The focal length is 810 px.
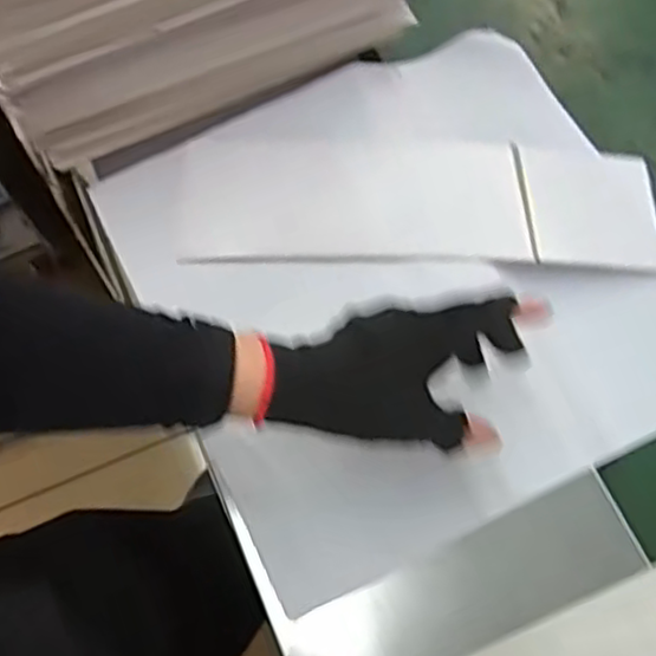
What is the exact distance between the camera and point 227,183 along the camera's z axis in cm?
61.7

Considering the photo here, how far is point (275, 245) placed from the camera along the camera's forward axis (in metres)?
0.591

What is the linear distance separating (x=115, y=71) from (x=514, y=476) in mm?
385

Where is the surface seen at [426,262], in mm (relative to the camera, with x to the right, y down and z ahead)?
(70, -47, 589)

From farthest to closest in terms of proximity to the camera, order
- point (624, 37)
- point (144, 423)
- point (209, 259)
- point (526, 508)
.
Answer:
1. point (624, 37)
2. point (209, 259)
3. point (526, 508)
4. point (144, 423)

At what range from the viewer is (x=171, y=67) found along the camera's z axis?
1.885ft

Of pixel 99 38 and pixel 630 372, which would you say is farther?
pixel 630 372

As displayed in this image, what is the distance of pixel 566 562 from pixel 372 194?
0.285 m

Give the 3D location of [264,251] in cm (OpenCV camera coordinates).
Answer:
(-4.8, -5.6, 59.0)

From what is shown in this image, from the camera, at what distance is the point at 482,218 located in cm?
59.9

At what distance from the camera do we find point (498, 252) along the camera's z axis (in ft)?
1.939

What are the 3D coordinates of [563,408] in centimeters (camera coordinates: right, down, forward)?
(15.5, 5.3, 54.9)

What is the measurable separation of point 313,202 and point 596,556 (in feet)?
1.010

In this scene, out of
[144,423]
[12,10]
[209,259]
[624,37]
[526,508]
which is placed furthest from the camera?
[624,37]

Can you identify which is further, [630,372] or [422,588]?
[630,372]

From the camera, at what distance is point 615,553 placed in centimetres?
51.1

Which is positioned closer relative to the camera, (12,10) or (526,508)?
(12,10)

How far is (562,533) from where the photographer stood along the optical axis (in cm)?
52.2

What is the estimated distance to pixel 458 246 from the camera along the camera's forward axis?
0.588m

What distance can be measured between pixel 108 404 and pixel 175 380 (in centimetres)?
3.7

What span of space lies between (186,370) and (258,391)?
1.55 inches

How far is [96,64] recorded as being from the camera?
0.540 meters

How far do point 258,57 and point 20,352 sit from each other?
32.1cm
